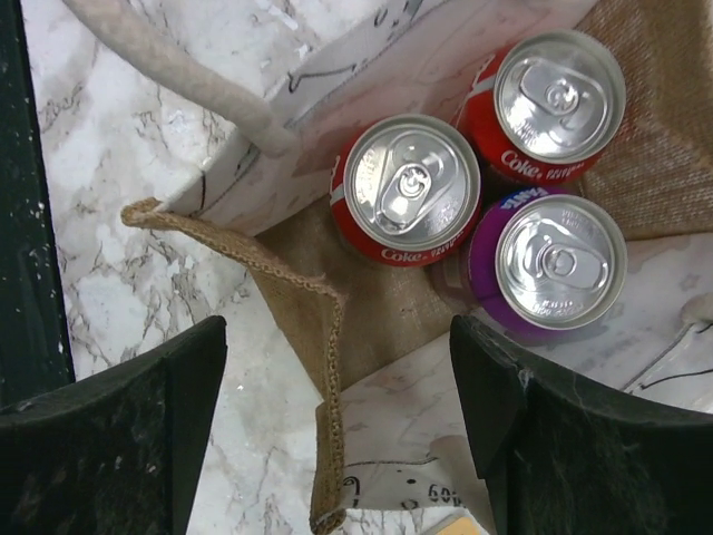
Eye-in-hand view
Figure out the depth difference between pixel (378,264) and the closer purple can seen at (556,262)
Tell me briefly.
My estimate is 11.0 cm.
